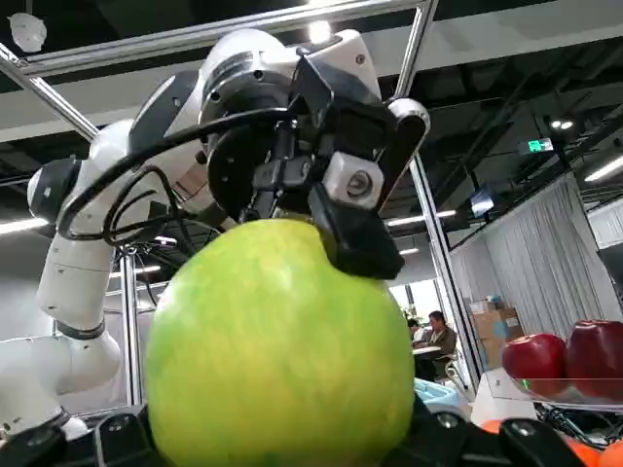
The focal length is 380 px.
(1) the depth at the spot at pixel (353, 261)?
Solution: ~3.9 in
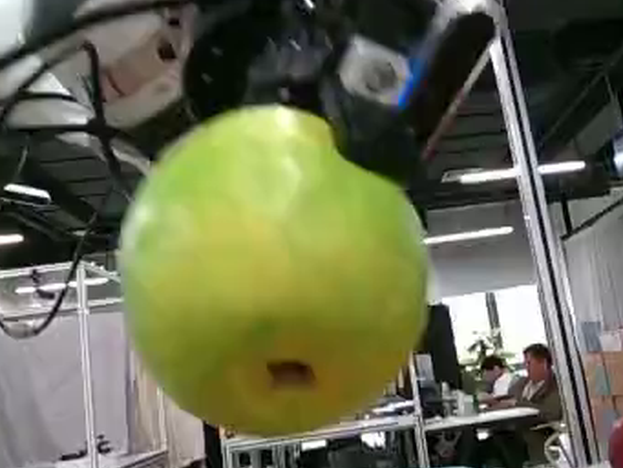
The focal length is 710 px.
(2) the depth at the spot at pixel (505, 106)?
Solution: ~54.6 in
